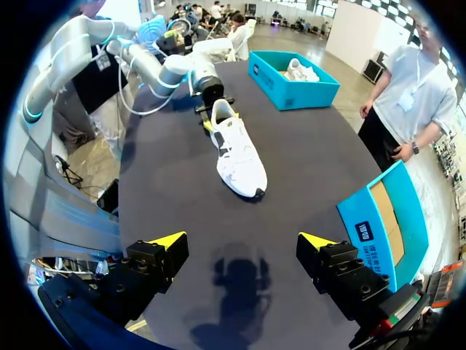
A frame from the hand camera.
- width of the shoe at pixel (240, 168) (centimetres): 9
